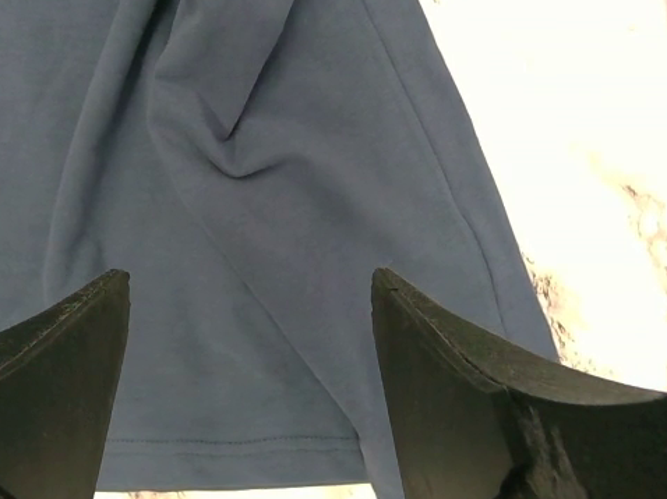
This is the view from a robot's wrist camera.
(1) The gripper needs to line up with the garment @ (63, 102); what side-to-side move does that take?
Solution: left: 8 cm
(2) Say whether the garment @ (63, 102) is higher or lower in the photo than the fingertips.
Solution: higher
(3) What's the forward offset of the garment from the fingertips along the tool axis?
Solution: 10 cm
